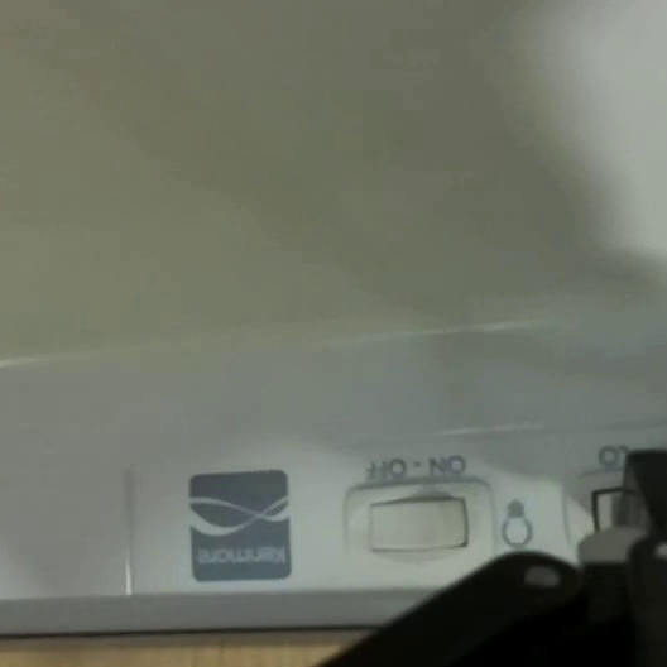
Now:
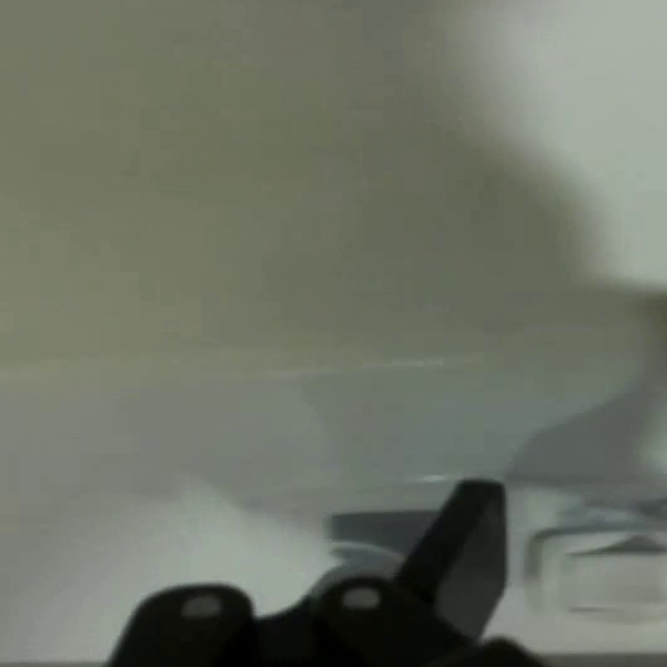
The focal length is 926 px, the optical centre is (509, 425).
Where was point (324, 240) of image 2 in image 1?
[141, 249]
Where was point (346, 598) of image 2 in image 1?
on the gripper
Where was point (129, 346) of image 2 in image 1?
[30, 342]
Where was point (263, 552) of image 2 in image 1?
[138, 508]
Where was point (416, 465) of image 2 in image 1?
[255, 434]
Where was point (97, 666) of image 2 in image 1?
[13, 603]
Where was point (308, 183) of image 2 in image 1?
[110, 204]
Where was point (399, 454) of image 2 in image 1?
[242, 425]
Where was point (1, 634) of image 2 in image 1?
out of view
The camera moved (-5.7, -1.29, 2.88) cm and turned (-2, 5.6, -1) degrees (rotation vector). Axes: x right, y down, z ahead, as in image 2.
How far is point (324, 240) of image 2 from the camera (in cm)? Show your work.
In image 1: (141, 249)
Lens distortion: small
Without the rotation = (141, 249) rotated by (2, -5.6, 1) degrees = (32, 199)
Shift in x = 32 - 324 = -292 px
Pixels from centre = 32 - 509 = -477 px
Depth = (focal length * move right - pixels from centre * move ahead) / shift = (926 * (-5.7) - (-477) * 2.88) / (-292) = (-5278.2 - (-1373.76)) / (-292) = -3904.44 / (-292) = 13.4 cm
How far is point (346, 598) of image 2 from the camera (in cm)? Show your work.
In image 1: it moves with the camera, so can't triangulate
Estimated depth ~ 11.6 cm
